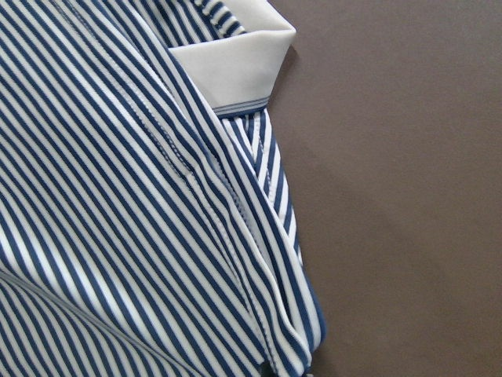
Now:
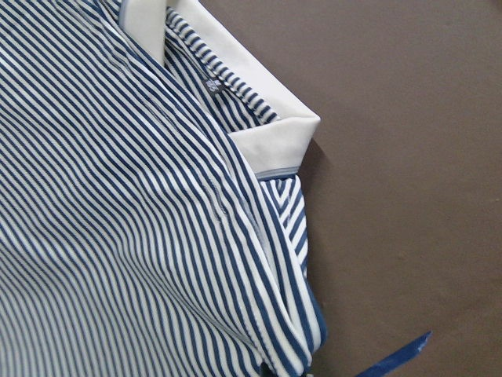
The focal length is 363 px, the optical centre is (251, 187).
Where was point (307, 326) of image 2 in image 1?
moved
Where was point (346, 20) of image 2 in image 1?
out of view
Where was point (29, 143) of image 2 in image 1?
out of view
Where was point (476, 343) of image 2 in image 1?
out of view
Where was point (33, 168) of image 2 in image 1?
out of view
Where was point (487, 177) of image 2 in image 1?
out of view
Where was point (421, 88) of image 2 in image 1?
out of view
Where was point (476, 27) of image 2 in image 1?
out of view
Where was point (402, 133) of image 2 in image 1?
out of view
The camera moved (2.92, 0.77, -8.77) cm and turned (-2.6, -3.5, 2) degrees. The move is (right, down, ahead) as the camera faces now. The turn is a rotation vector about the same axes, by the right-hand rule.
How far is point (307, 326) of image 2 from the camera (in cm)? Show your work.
Same point in image 1: it moved, so can't triangulate
Depth ~ 20.9 cm
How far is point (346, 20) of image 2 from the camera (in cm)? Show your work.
Same point in image 1: out of view, so can't triangulate
Depth ~ 26.9 cm
